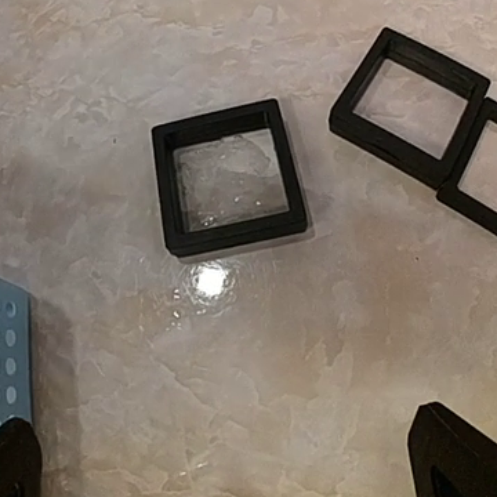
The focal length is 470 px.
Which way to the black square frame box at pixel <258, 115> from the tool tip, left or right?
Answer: right
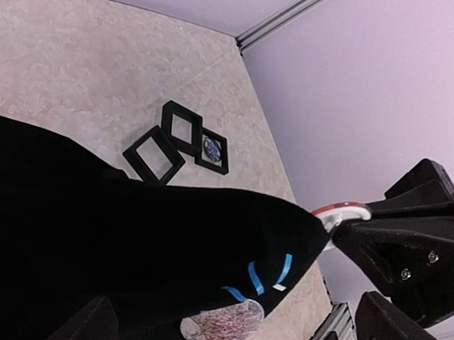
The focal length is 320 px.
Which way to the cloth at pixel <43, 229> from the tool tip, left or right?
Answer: left
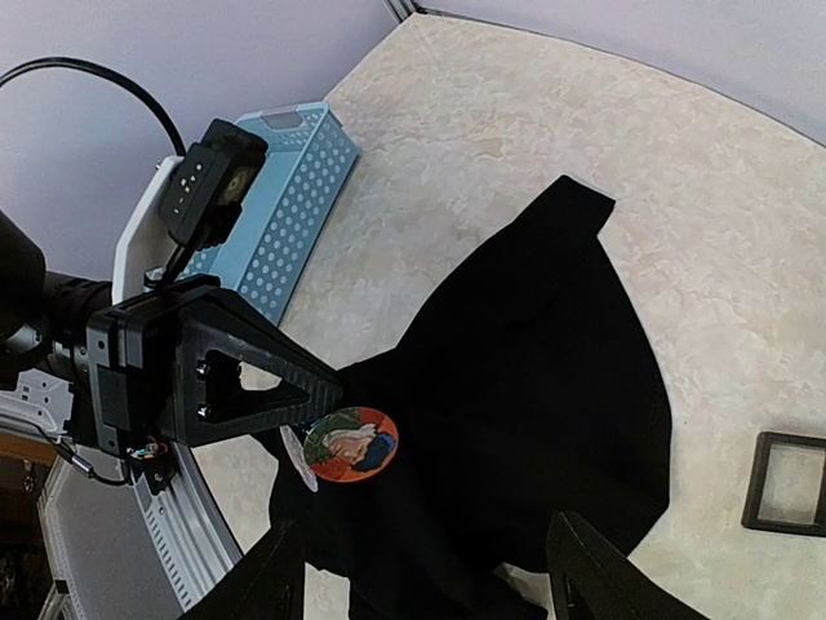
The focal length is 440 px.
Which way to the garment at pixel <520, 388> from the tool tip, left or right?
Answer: right
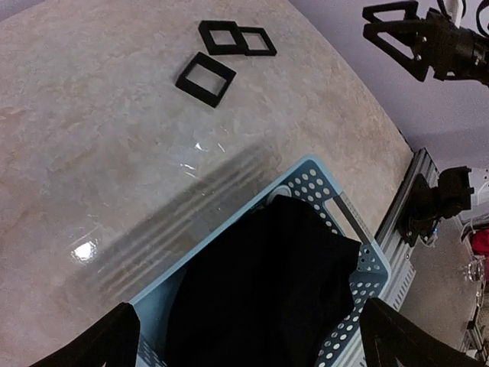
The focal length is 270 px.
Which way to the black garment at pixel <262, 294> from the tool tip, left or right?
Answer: right
